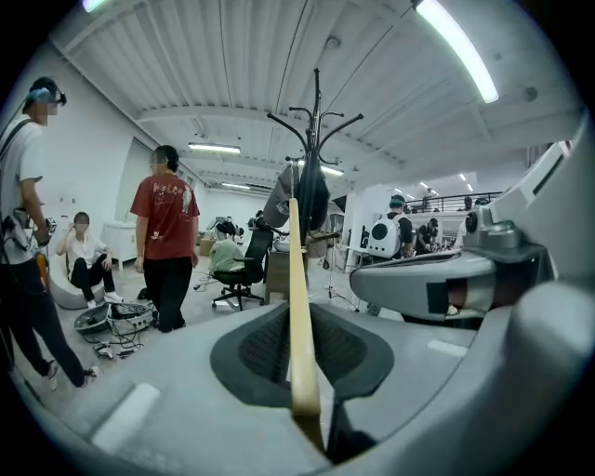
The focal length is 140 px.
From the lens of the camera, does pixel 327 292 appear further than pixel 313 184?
Yes

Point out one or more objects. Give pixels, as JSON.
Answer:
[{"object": "hanger", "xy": [296, 307]}]

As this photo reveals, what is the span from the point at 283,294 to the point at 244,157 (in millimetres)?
3725

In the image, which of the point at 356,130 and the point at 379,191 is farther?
the point at 379,191

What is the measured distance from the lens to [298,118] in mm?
1996

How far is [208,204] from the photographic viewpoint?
14.917ft

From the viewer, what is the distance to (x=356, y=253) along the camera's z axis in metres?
4.06

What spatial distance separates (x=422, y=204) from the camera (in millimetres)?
3824

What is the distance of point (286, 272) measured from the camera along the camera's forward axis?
1.87 meters

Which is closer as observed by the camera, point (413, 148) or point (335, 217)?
point (413, 148)

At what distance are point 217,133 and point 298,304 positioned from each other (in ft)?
12.17

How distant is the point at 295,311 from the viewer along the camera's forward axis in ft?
0.32

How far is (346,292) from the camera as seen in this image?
2.58 meters

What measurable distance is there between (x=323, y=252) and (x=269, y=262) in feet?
2.47

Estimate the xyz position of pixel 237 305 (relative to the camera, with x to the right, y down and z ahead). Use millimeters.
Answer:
(-807, 927, 1707)

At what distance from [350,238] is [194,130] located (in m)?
4.99

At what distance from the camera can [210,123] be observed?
2.05m

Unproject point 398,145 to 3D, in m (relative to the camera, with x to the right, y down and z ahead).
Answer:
(1.976, -1.794, 2.102)
